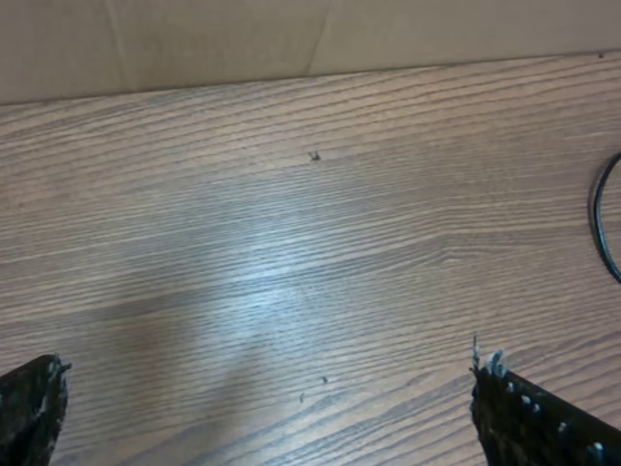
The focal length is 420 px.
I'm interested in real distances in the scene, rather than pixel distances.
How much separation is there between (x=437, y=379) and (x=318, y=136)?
21.4cm

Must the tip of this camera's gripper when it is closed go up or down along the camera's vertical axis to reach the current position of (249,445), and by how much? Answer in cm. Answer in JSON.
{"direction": "down", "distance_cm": 11.5}

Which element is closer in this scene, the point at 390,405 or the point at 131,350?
the point at 131,350

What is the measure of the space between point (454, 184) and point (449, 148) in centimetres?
3.3

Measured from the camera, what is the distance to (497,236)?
36.8cm

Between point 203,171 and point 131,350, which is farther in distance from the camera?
point 203,171

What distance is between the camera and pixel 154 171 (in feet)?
1.029

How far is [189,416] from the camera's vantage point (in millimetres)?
284

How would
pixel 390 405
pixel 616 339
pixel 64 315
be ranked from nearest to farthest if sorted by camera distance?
1. pixel 64 315
2. pixel 390 405
3. pixel 616 339

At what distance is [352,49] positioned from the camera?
344mm

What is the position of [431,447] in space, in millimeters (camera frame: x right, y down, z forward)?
(89, 159, 318)

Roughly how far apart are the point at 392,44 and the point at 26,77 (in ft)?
0.917

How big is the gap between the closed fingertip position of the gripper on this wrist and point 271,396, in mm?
222

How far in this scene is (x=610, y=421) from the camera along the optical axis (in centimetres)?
35.5

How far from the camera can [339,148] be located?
0.352m

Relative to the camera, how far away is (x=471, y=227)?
365 millimetres

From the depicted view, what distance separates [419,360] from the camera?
33.0 cm

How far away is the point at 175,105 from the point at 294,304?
18.3 centimetres

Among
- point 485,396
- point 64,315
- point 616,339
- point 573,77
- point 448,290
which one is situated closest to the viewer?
point 485,396

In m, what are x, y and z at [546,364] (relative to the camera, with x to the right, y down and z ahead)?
(0.189, 0.106, 0.353)

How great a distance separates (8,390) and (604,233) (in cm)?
45.1

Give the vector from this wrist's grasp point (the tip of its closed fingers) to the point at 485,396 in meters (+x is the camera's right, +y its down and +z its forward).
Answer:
(0.047, 0.002, -0.001)

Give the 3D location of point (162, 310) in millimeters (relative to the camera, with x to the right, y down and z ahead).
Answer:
(-107, 55, 294)

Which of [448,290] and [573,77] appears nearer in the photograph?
[448,290]

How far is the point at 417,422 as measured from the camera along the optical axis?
320mm

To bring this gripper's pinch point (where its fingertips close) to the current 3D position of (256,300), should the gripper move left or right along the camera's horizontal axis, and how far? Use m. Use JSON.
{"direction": "left", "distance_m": 0.032}

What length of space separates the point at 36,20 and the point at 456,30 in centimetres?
30.6
